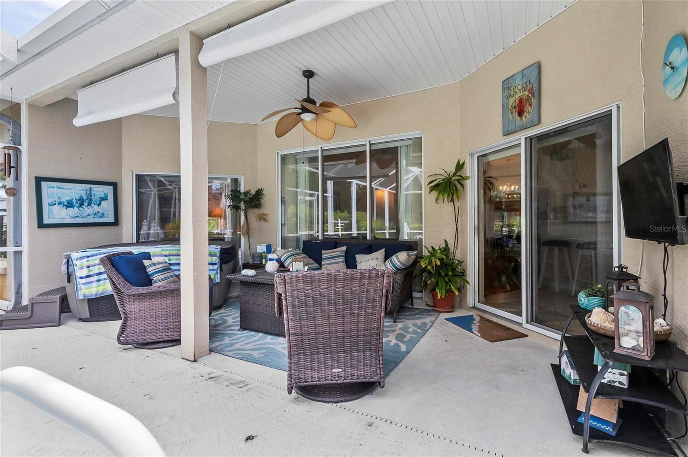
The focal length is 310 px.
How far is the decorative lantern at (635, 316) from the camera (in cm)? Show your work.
Edge pixels: (633, 282), (634, 357)
Real size ≈ 37.1 cm
Size in pixels = √((634 − 633)² + (357 − 282)²) = 75 px
Depth = focal length × real size ÷ size in pixels = 310 × 37.1 ÷ 75 = 153.3 cm
